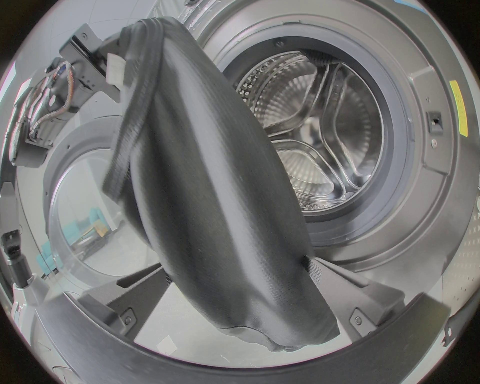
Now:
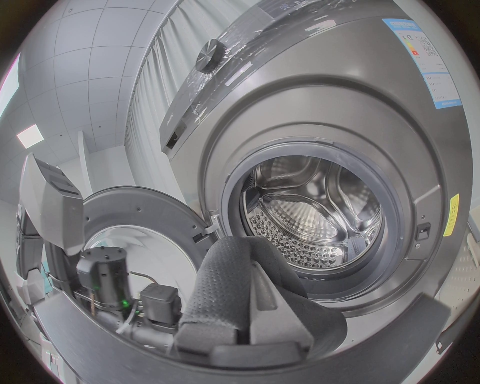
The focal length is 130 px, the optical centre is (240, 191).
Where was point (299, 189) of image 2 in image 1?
[292, 136]
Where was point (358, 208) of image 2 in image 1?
[357, 161]
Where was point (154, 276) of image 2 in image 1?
hidden
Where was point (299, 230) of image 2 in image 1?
[292, 184]
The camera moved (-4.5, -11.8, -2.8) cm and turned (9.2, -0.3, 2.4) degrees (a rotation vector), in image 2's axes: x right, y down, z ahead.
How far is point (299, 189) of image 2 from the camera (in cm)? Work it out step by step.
In image 1: (292, 136)
Lens distortion: too large to triangulate
Depth ≈ 45.3 cm
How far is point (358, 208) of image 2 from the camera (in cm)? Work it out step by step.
In image 1: (357, 161)
Lens distortion: too large to triangulate
Depth ≈ 34.2 cm
